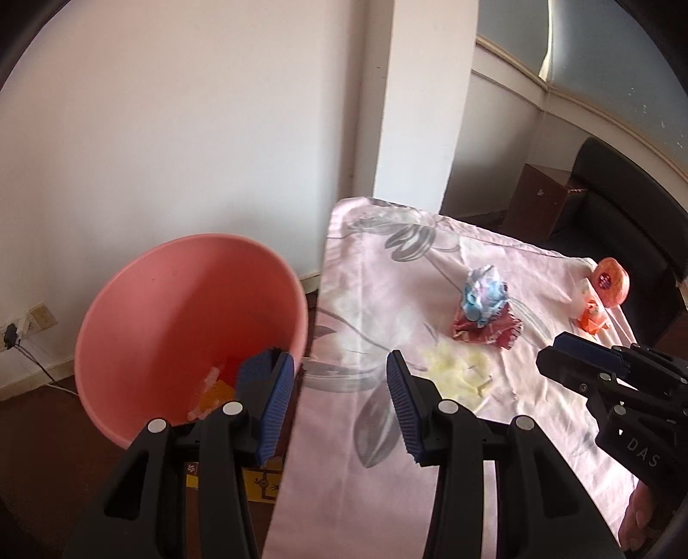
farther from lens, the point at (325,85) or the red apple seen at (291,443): red apple not found
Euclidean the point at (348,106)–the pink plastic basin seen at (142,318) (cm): 61
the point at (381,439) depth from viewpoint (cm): 16
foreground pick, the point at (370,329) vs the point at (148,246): point at (370,329)
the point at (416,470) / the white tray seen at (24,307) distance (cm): white tray not found
